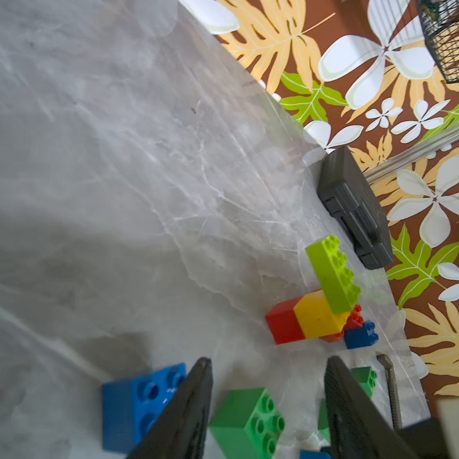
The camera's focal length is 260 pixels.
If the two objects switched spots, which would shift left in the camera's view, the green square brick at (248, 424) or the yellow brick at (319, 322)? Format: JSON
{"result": "the yellow brick"}

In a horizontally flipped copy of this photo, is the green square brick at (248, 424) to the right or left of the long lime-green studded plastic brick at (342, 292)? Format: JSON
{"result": "right"}

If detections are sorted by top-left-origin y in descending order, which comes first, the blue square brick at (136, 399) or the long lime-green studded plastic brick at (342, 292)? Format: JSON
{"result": "the blue square brick"}

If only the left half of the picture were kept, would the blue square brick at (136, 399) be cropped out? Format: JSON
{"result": "no"}

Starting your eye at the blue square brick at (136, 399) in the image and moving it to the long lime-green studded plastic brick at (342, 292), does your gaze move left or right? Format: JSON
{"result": "right"}

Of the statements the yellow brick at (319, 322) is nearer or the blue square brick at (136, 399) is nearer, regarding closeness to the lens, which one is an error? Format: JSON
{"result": "the yellow brick is nearer"}

